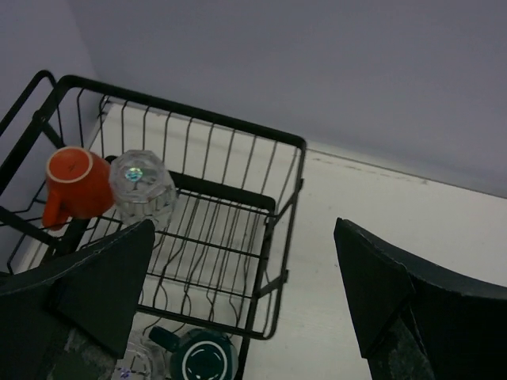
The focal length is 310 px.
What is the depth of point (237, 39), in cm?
46.7
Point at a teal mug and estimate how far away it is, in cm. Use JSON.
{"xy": [204, 356], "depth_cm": 32.1}
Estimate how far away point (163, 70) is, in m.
0.549
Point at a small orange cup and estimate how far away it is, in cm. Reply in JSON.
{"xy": [74, 185], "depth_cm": 26.8}
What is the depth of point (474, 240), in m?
0.597
